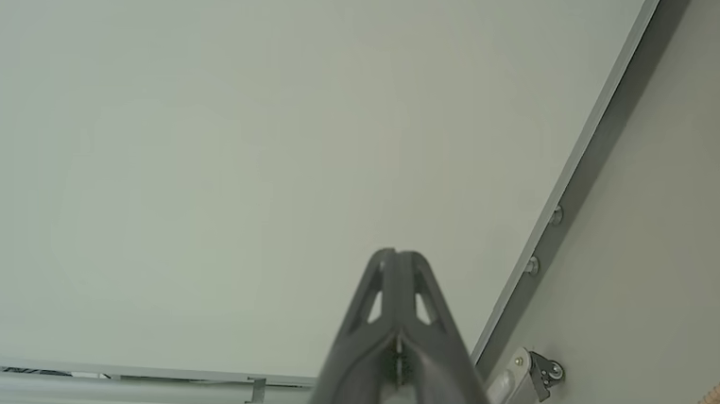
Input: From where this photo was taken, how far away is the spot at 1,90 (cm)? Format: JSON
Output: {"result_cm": 55.3}
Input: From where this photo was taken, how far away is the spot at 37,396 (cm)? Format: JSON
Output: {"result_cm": 69.3}
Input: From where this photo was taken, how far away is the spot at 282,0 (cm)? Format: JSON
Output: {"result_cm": 54.0}
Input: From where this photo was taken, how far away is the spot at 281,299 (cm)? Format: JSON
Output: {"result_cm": 76.6}
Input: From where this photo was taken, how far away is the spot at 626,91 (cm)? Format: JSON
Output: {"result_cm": 68.4}
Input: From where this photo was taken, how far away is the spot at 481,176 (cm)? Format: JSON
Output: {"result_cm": 67.9}
